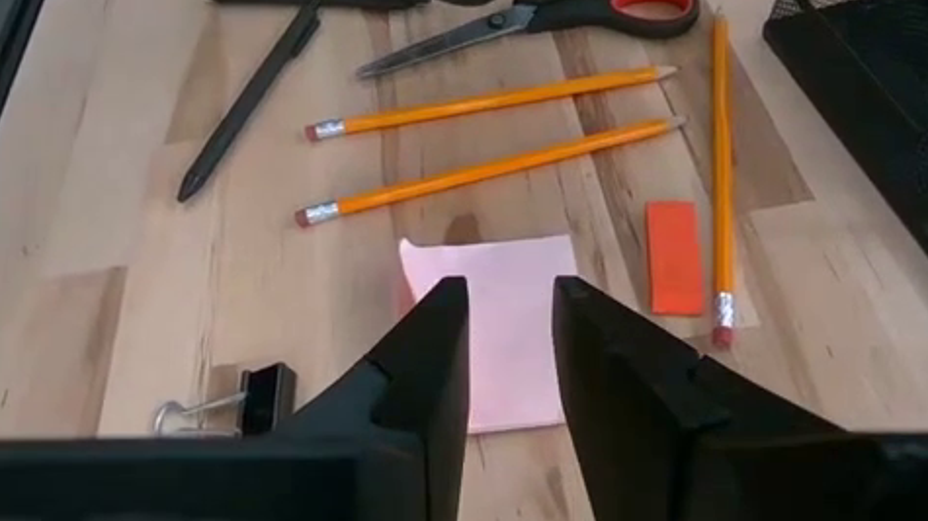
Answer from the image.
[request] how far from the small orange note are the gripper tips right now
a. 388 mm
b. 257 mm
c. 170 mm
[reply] c
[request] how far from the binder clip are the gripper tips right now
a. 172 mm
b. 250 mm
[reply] a
